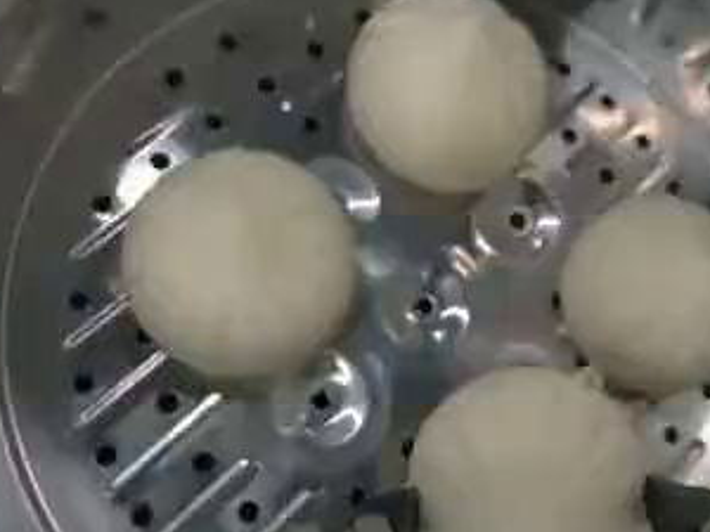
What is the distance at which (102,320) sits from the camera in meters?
0.279

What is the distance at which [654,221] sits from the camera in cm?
26.3

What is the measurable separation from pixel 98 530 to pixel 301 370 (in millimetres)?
81

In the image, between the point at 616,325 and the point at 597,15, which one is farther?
the point at 597,15

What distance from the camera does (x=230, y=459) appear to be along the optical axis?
0.882 ft

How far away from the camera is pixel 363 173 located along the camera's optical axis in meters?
0.302

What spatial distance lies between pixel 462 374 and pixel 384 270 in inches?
1.91

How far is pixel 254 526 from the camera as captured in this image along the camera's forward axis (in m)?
0.263

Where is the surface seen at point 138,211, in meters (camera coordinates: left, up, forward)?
(0.066, 0.016, 0.261)

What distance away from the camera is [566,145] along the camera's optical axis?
30.5cm

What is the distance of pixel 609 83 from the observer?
0.998 feet

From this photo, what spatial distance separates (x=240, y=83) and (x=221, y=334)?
11.0cm

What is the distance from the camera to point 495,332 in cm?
28.7

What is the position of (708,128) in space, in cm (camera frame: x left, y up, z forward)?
(-13.5, 5.3, 28.1)

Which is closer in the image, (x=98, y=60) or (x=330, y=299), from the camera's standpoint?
(x=330, y=299)

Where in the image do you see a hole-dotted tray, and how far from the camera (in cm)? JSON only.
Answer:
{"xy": [46, 466], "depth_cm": 26.2}

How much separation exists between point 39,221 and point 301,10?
125mm
